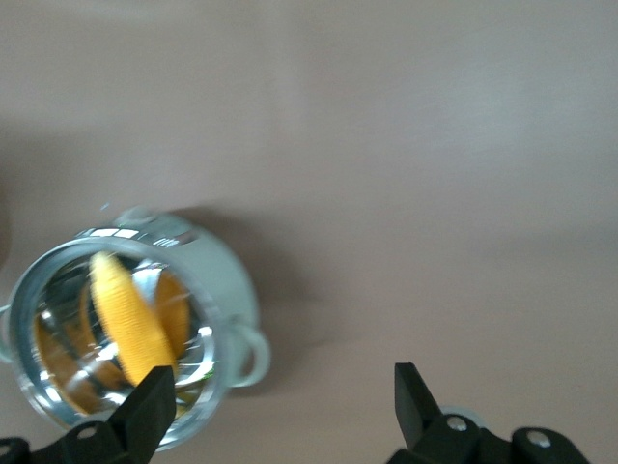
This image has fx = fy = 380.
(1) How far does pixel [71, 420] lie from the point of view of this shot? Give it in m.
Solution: 0.400 m
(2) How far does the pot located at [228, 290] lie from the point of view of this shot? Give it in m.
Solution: 0.407 m
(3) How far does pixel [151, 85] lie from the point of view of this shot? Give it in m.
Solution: 0.460 m
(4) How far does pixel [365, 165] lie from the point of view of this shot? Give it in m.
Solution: 0.451 m
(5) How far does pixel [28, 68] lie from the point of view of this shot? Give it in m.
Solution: 0.474 m
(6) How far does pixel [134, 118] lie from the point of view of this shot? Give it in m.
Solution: 0.470 m
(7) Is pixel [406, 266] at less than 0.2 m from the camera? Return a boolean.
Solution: False
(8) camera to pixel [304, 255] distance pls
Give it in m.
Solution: 0.483 m
